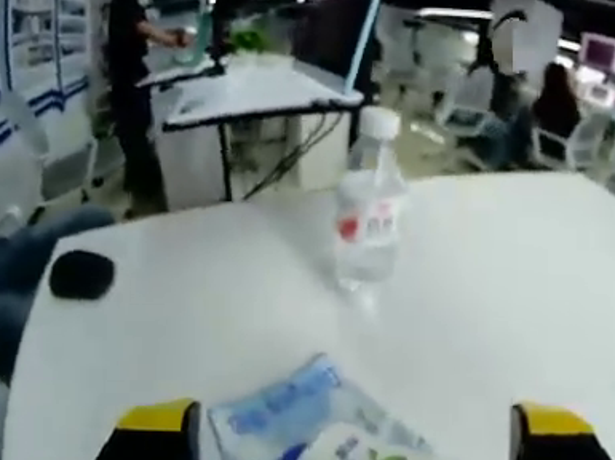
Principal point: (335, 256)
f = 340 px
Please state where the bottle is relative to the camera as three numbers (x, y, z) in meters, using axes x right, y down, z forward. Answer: 0.017, -0.056, 0.271
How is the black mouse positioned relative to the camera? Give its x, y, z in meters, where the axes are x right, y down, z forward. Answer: -0.298, 0.019, 0.286
